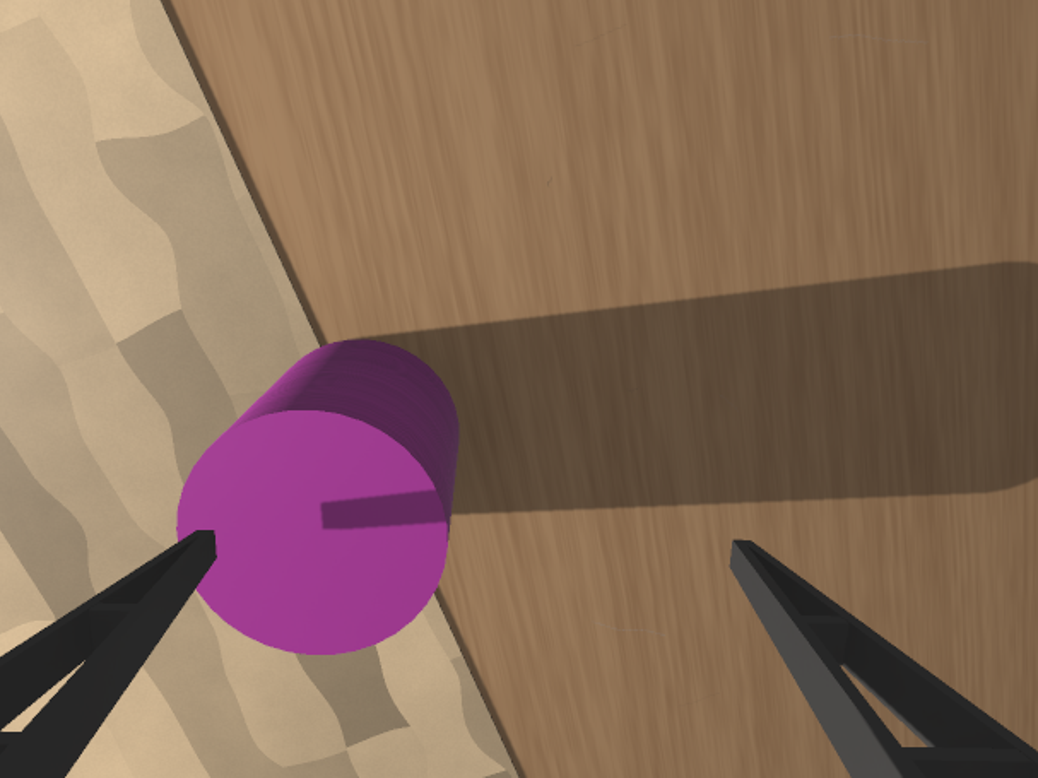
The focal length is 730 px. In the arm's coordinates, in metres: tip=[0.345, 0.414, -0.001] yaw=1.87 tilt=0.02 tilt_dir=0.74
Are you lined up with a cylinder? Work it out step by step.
Cylinder: at (329, 501)
Where the gripper would land: (478, 424)
Offset right in the image: about -0.031 m
Offset up in the image: about 0.005 m, after correcting for the viewing angle (in raw pixels, the point is below the landing spot)
Image right, in the arm's axes = (cos(yaw), sin(yaw)) = (cos(1.87), sin(1.87)) = (-0.295, 0.956)
Image up, in the arm's axes = (-sin(yaw), cos(yaw)) = (-0.956, -0.295)
Move = offset right * image right + offset up * image up = -0.031 * (-0.295, 0.956) + 0.005 * (-0.956, -0.295) = (0.004, -0.031) m
Goal = tip + move = (0.345, 0.414) + (0.004, -0.031) = (0.349, 0.383) m
Length of the move = sqrt(0.004^2 + (-0.031)^2) = 0.031 m
Lined up (within 0.02 m)? 0.031 >= 0.02, so no
